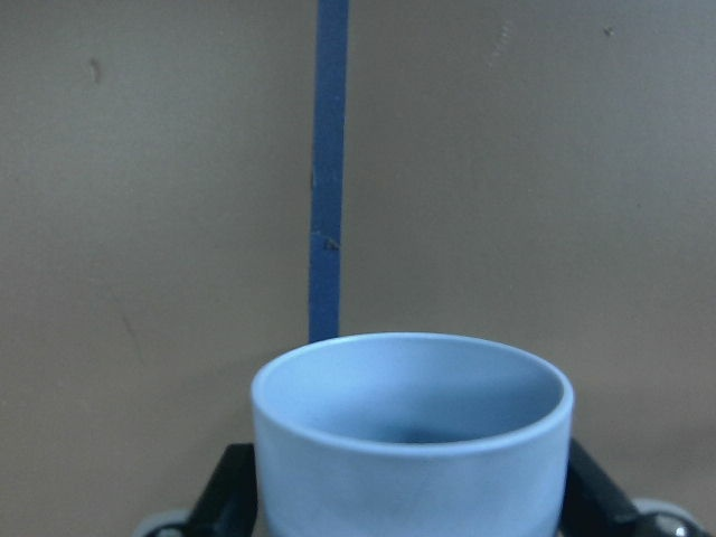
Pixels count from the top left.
1. Judging from the image, how far is the spot at 363,379 from the spot at 280,265 (cm)?
4.7 cm.
2. Taking the spot at 482,491 as the reference, how far behind it is the spot at 363,379 in depth (cm)?
5.8 cm.
3. Does the spot at 368,333 lie beyond 10 cm of the camera?
Yes.
4. How far does the camera sit from the spot at 280,265 (cm)?
17.5 cm.
5. Please report the distance between the lens and the spot at 630,275. Report lengths in cm.
18.3 cm.
6. Roughly how far is the spot at 630,275 from the spot at 368,333 in the actual scene (cm)?
9.4 cm.
7. Determine whether the spot at 690,21 is positioned at a distance of less than 10 cm from the camera.
No.
